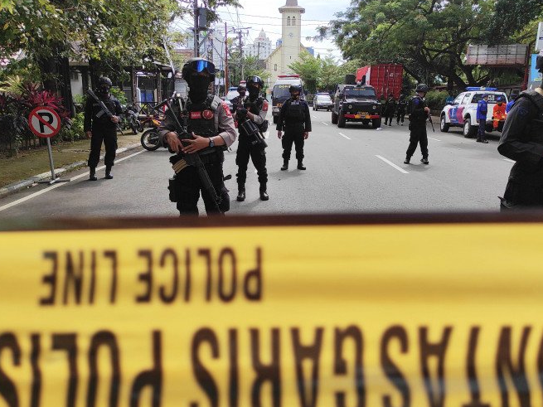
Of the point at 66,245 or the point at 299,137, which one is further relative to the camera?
the point at 299,137

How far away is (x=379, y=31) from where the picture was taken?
3133cm

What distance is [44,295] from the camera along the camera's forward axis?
1583mm

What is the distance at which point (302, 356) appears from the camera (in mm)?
1533

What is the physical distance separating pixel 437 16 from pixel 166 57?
16378 millimetres

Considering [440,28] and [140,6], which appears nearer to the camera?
[140,6]

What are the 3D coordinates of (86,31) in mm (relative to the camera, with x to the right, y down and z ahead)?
(-4099, -3808, 11174)

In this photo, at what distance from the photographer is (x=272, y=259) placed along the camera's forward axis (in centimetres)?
160

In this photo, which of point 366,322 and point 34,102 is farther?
point 34,102

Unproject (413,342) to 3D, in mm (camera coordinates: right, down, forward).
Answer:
(445, 437, 1538)

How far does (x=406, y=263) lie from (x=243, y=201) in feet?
19.1

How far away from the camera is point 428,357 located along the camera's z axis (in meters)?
1.52

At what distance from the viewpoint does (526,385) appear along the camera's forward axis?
1499 millimetres

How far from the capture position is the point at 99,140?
9235mm

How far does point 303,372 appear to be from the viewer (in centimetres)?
152

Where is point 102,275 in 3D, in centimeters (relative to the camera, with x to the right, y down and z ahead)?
(-54, 23, 160)

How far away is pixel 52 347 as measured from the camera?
1.55 meters

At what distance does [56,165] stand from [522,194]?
9783mm

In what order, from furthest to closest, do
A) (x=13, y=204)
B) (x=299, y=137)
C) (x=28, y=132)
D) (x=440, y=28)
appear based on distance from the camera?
(x=440, y=28) → (x=28, y=132) → (x=299, y=137) → (x=13, y=204)

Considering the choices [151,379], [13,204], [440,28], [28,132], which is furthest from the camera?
[440,28]

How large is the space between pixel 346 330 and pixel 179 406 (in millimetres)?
554

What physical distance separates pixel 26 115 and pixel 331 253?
14.0 metres

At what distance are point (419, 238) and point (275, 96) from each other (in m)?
33.6
